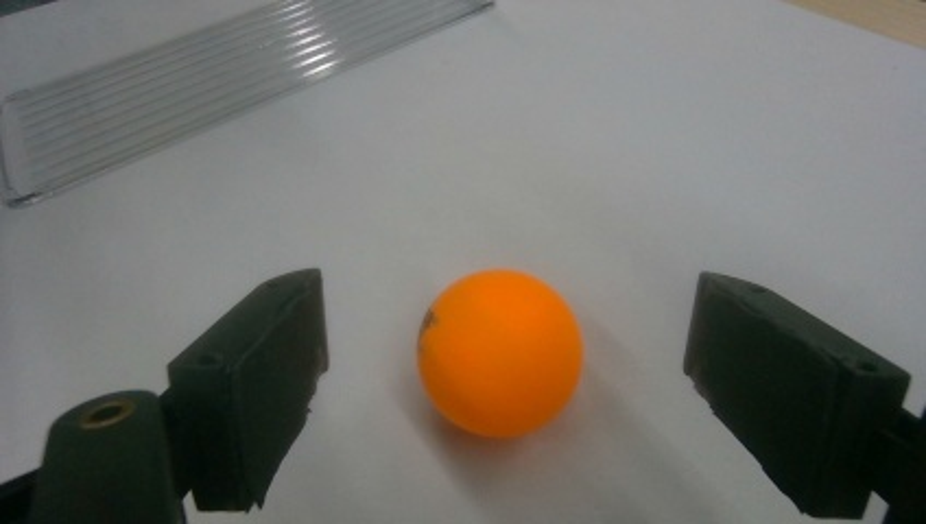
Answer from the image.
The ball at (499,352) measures 3.7cm across.
